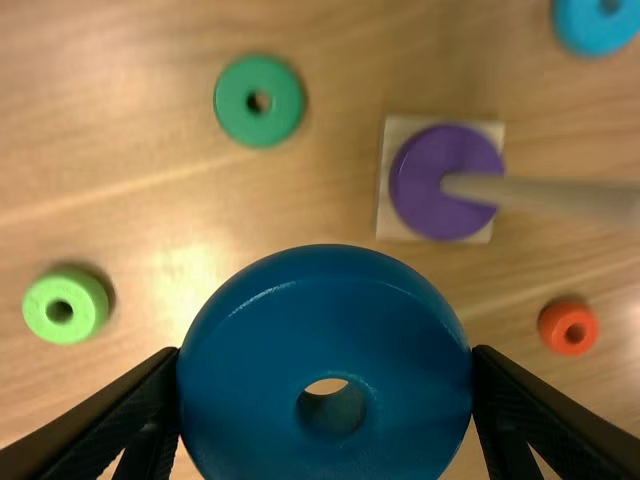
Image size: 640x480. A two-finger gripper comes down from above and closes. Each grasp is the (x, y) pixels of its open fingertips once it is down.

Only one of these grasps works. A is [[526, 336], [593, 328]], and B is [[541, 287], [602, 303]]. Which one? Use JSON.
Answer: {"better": "A", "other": "slips"}

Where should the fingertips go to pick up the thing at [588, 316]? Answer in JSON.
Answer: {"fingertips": [[538, 355], [583, 290]]}

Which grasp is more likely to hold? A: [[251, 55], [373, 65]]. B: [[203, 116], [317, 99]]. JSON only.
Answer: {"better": "B", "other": "finger_hits_object"}

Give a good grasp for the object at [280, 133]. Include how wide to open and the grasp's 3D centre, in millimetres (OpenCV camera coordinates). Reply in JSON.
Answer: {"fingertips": [[206, 130], [313, 81]], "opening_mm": 79, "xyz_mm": [-43, -89, 263]}

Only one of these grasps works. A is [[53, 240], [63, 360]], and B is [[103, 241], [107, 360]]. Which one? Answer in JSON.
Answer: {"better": "A", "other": "slips"}

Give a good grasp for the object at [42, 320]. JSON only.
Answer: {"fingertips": [[39, 261], [107, 341]]}

